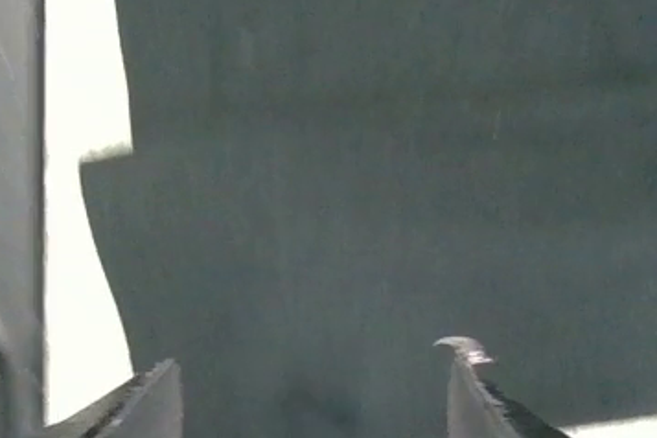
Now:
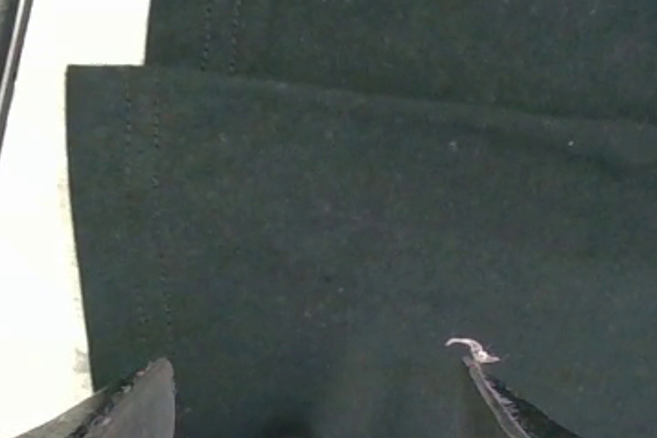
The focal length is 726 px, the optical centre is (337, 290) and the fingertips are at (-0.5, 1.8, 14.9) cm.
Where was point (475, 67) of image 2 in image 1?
[401, 72]
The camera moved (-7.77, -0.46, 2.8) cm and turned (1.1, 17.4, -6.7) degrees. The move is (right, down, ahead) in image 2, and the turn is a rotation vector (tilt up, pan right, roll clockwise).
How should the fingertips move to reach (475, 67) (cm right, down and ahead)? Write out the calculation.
In image 1: (401, 72)
Lens distortion: small
Corrected for the turn = (401, 72) rotated by (-1.1, -17.4, 6.7) degrees = (203, 80)
Disparity in x = 203 − 475 = -272 px
Pixels from centre = 203 − 337 = -134 px
Depth = (focal length × move right − pixels from centre × move ahead) ÷ disparity = (726 × (-7.77) − (-134) × 2.8) ÷ (-272) = (-5641.02 − (-375.2)) ÷ (-272) = -5265.82 ÷ (-272) = 19.4 cm
Right of the camera = (x − centre x) × depth ÷ focal length = (475 − 337) × 19.4 ÷ 726 = 3.7 cm
Down from the camera = (y − centre y) × depth ÷ focal length = (67 − 290) × 19.4 ÷ 726 = -6.0 cm
Offset = (right, down, depth) − fingertips = (3.7, -6.0, 19.4) − (-0.5, 1.8, 14.9) = (4.2, -7.8, 4.5) cm
Between the fingers? no
